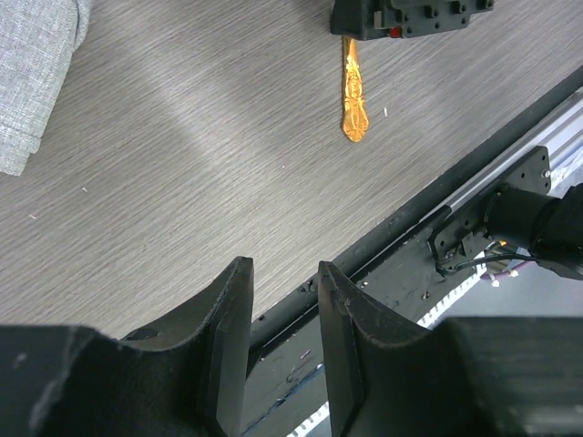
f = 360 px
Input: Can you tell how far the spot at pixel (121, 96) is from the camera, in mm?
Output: 230 mm
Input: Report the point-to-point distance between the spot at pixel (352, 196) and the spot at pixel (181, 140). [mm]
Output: 162 mm
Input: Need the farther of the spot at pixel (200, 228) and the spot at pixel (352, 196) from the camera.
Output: The spot at pixel (352, 196)
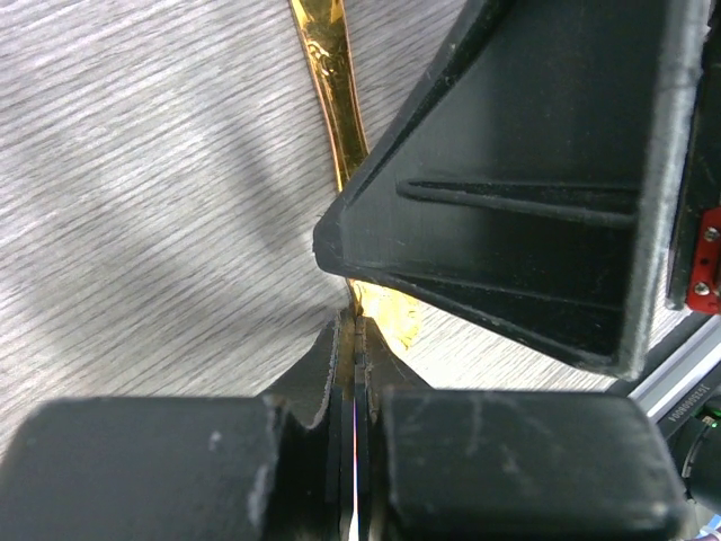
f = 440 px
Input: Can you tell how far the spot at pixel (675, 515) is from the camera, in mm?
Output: 29 mm
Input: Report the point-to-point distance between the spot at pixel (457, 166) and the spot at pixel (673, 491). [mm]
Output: 68 mm
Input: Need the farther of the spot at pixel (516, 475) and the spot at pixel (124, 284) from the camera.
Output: The spot at pixel (124, 284)
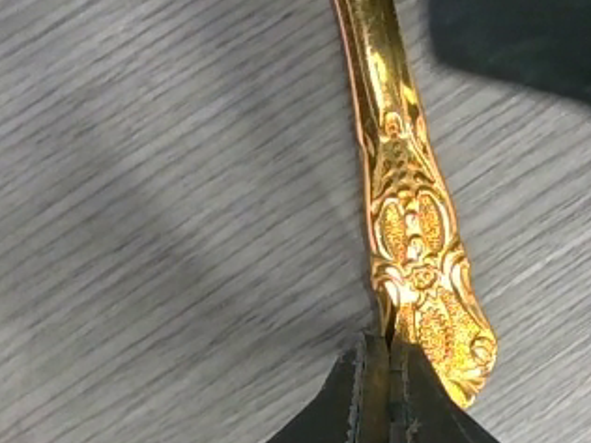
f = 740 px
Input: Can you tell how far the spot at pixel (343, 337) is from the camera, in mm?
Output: 153 mm
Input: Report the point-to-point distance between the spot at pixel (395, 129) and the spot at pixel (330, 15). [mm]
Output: 24 mm
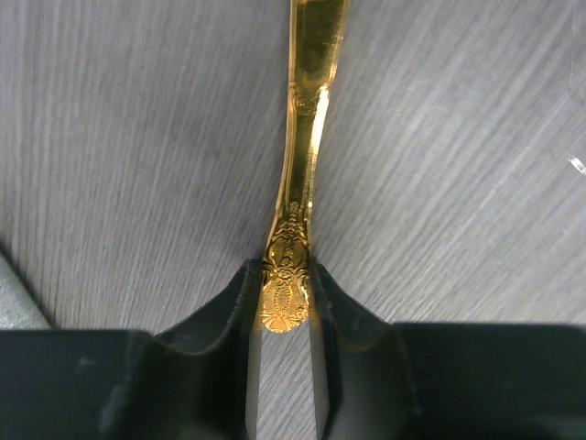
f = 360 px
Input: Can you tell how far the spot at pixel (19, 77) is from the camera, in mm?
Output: 125 mm
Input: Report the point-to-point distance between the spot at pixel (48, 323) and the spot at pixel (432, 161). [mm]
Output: 198 mm
